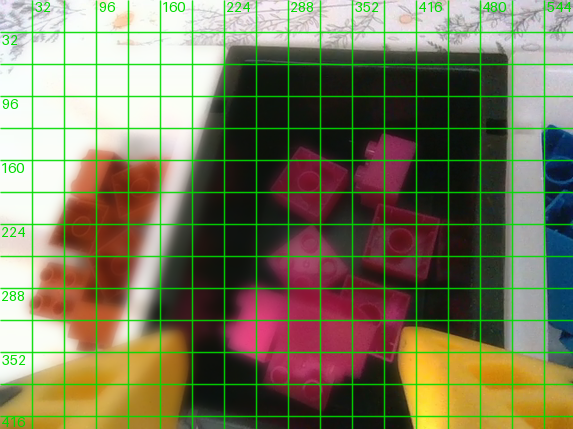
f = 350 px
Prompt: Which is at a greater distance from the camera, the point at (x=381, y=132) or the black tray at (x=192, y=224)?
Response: point at (x=381, y=132)

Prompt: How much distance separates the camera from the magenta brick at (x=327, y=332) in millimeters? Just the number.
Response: 160

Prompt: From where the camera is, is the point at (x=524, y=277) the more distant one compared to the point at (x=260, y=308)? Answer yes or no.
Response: no

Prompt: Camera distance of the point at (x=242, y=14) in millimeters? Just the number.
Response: 278

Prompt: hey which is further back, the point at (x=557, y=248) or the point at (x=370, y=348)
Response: point at (x=370, y=348)

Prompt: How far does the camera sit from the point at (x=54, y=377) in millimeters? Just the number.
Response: 67

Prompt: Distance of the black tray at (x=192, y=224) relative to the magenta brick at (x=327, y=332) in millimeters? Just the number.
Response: 78

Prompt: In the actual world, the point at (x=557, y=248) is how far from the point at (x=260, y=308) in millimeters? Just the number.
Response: 121

